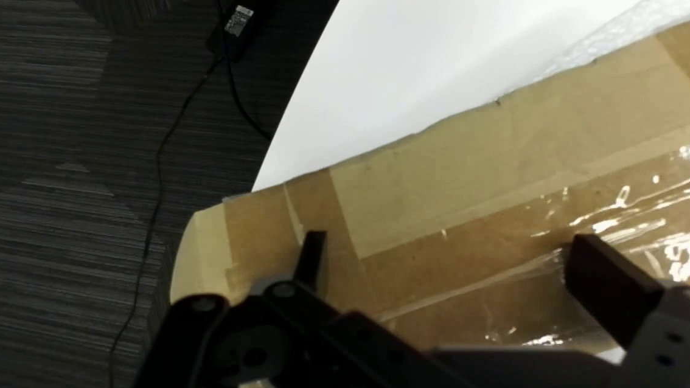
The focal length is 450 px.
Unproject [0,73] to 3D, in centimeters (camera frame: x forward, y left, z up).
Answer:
(129.4, 96.6, 34.0)

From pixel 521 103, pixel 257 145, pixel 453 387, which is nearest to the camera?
pixel 453 387

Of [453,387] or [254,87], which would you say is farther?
[254,87]

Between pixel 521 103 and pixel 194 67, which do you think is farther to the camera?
pixel 194 67

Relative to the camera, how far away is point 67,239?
1151 mm

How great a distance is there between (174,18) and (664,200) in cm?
128.7

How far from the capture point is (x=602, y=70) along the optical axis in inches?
6.62

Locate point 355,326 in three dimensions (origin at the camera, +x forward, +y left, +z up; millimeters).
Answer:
(93, -2, -28)

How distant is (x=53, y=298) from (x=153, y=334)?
286 millimetres

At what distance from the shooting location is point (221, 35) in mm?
1120

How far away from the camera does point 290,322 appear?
0.103 m

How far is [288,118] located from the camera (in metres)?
0.259

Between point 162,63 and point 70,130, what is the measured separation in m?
0.303

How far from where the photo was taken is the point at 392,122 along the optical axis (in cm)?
24.5

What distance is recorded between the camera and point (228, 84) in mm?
1144

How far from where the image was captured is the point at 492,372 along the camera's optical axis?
0.287 ft

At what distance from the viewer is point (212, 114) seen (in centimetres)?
113.8

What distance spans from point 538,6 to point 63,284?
124.0 centimetres

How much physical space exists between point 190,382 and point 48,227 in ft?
4.290

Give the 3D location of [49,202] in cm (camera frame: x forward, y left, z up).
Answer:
(118.3, 76.2, -2.1)

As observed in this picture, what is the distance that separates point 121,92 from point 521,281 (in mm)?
1267

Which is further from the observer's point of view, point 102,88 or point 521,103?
point 102,88

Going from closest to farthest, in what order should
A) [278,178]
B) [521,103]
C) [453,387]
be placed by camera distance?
[453,387], [521,103], [278,178]
